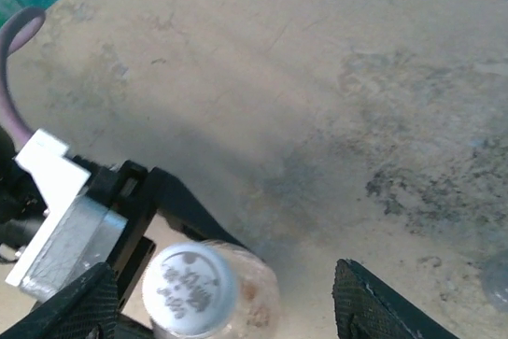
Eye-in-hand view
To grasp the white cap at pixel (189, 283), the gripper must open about 32 millimetres.
